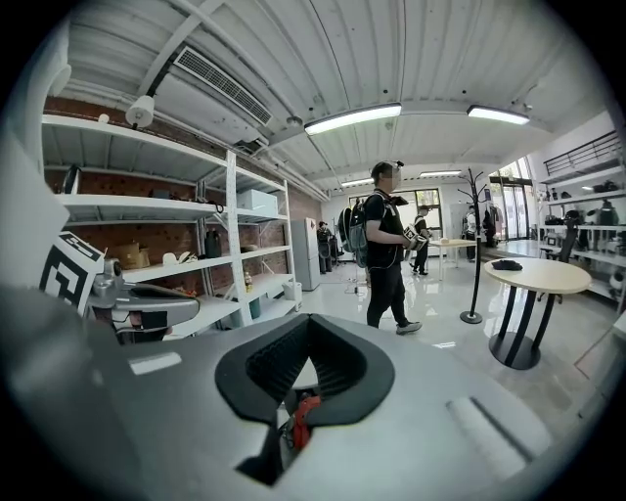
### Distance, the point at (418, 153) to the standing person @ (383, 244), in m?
approx. 3.233 meters

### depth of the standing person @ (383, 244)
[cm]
approx. 102.6 centimeters

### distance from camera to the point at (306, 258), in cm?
approx. 285.5 centimeters

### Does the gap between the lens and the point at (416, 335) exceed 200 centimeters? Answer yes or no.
no

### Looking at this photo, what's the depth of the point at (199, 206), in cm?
approx. 85.5 centimeters

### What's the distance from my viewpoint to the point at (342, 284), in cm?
approx. 314.6 centimeters

